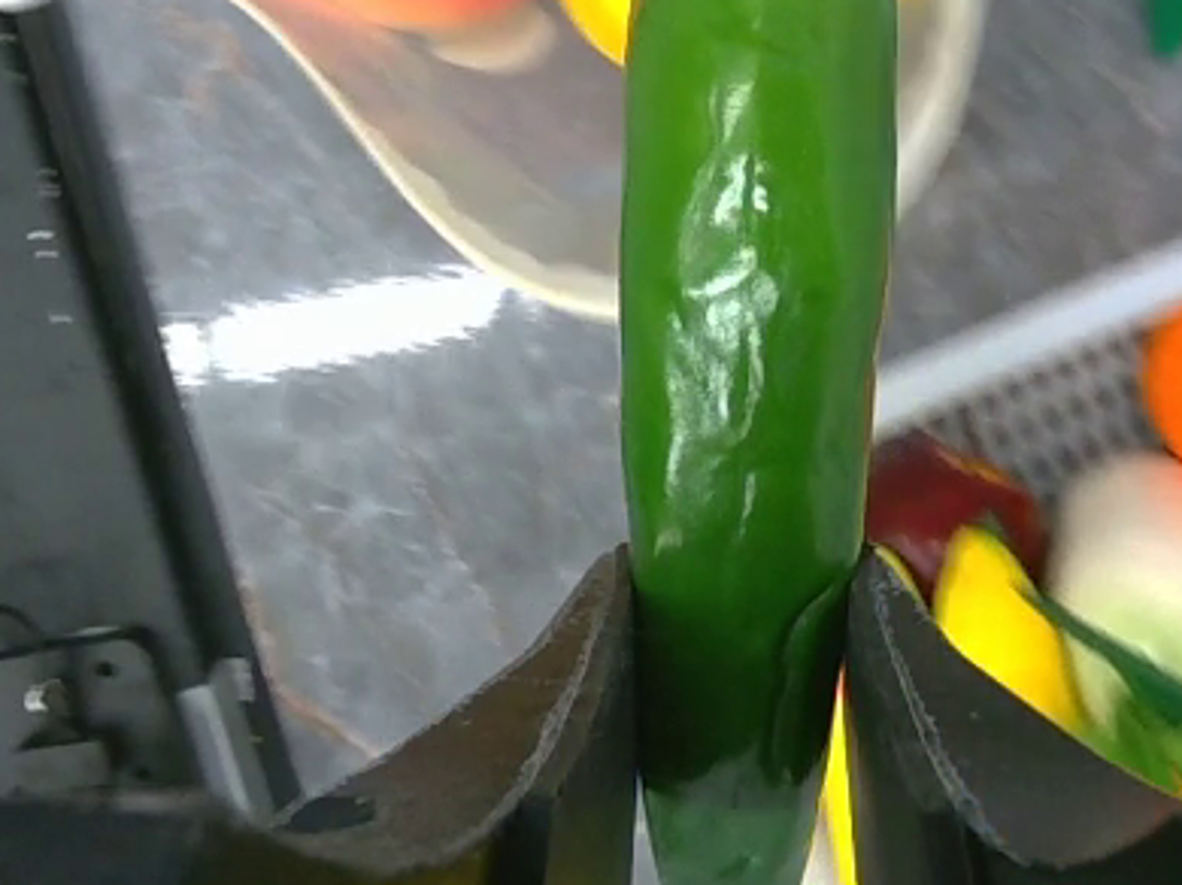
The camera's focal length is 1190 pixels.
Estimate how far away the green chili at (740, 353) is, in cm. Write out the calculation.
Real size ≈ 2.7 cm
Edges: (624, 351), (875, 357)
Apparent size = sqrt((875 - 624)^2 + (357 - 351)^2) = 251 px
Distance from the camera = focal length * real size / apparent size = 1190 * 2.7 / 251 = 12.8 cm
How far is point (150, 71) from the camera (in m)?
0.35
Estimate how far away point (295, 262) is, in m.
0.37
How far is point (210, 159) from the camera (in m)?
0.36
